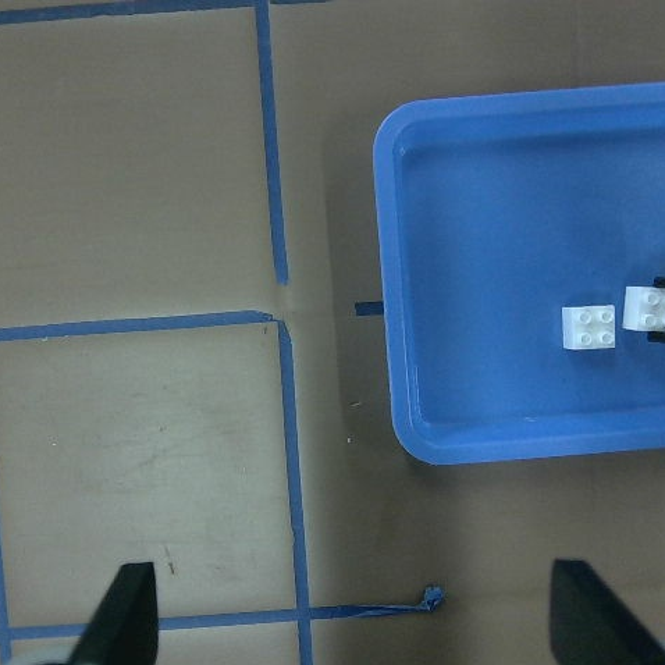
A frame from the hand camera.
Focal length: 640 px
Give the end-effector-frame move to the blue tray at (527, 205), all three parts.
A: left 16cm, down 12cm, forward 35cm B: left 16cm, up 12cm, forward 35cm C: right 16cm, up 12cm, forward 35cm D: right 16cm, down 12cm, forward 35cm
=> C: right 16cm, up 12cm, forward 35cm
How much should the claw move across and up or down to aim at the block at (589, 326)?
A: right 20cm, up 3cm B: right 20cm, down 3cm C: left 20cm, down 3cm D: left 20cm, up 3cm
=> A: right 20cm, up 3cm
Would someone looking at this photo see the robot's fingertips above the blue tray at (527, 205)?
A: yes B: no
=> B: no
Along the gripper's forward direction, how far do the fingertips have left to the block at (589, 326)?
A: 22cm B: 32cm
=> B: 32cm
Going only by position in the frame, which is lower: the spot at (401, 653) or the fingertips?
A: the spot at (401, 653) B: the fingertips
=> A: the spot at (401, 653)
